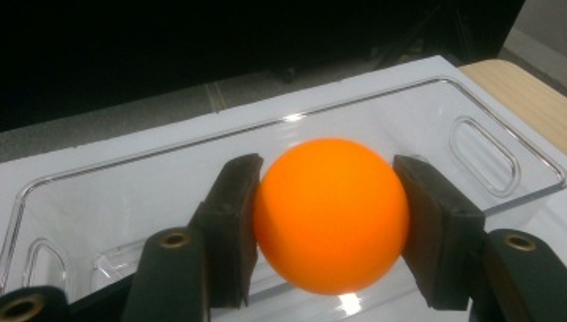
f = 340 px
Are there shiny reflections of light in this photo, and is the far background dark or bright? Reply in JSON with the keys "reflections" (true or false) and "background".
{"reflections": true, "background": "dark"}
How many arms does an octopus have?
An octopus has eight arms.
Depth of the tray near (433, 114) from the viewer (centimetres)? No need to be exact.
Somewhere near 24 centimeters.
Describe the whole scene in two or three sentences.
A dark gripper holds a bright orange ball between its two fingers. Beneath it is a clear plastic container with rounded handle shapes at its ends, resting on a white surface. The background is mostly dark, with a bit of floor and a light wood surface showing.
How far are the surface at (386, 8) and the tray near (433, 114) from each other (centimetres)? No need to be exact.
Somewhere around 113 centimeters.
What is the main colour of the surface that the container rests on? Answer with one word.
White
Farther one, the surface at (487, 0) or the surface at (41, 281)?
That's the surface at (487, 0).
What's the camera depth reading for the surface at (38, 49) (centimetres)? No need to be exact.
Estimated at 95 centimeters.
